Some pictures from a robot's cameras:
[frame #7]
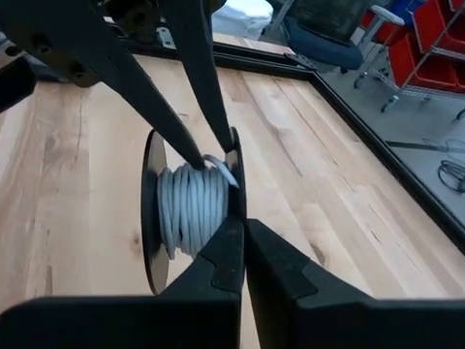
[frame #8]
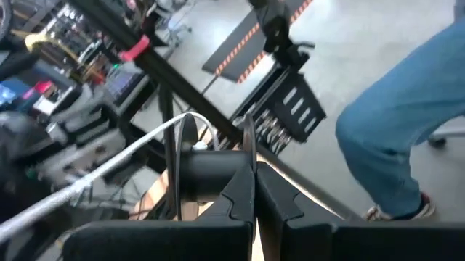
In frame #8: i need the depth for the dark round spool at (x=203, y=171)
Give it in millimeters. 123 millimetres
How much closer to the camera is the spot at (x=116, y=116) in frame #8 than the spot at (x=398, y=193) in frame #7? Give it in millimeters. 328 millimetres
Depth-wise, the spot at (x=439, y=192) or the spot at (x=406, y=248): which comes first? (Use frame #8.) the spot at (x=406, y=248)
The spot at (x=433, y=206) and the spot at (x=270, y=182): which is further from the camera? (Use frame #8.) the spot at (x=433, y=206)
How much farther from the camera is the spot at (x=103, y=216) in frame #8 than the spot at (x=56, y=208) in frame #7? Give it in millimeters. 248 millimetres
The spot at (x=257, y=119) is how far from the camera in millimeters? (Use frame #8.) 612 millimetres
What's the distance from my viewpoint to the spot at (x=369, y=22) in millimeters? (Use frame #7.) 2494 millimetres
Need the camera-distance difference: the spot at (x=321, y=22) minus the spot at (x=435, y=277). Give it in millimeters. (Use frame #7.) 1787 millimetres
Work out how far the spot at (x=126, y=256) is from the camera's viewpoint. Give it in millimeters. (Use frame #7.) 264 millimetres
